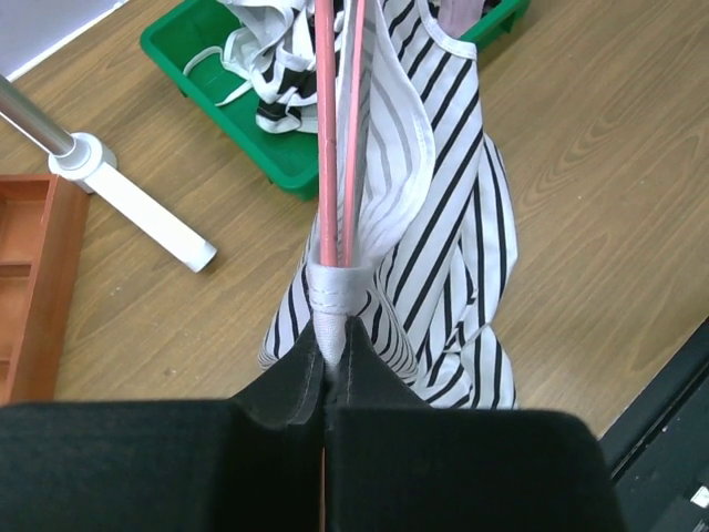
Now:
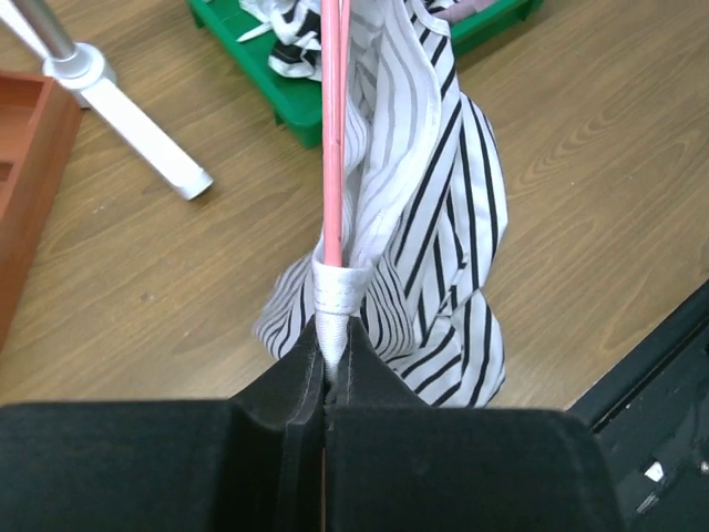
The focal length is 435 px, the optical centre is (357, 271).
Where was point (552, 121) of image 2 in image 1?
[551, 133]
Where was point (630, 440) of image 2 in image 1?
[671, 465]
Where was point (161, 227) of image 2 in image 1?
[174, 301]
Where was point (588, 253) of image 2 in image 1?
[604, 270]
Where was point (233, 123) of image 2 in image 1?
[230, 186]
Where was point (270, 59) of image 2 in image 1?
[257, 117]
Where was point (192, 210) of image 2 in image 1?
[201, 279]
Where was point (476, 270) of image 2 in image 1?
[483, 307]
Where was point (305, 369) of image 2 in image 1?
on the gripper
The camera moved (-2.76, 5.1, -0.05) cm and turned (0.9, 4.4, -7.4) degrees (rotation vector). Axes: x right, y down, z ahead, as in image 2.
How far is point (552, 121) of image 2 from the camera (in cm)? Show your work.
Match in image 1: (551, 133)
Lens distortion: small
Corrected for the turn = (551, 133) rotated by (-0.9, -4.4, 7.4) degrees = (526, 168)
Parallax in y = 168 - 121 = 47 px
Pixels from centre = 168 - 271 = -103 px
Depth = (focal length * move down - pixels from centre * move ahead) / parallax = (435 * 5.1 - (-103) * (-0.05)) / 47 = (2218.5 - 5.15) / 47 = 2213.35 / 47 = 47.1 cm
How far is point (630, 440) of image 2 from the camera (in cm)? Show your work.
Match in image 1: (671, 465)
Lens distortion: small
Corrected for the turn = (671, 465) rotated by (-0.9, -4.4, 7.4) degrees = (599, 499)
Parallax in y = 499 - 440 = 59 px
Pixels from centre = 499 - 271 = 228 px
Depth = (focal length * move down - pixels from centre * move ahead) / parallax = (435 * 5.1 - 228 * (-0.05)) / 59 = (2218.5 - (-11.4)) / 59 = 2229.9 / 59 = 37.8 cm
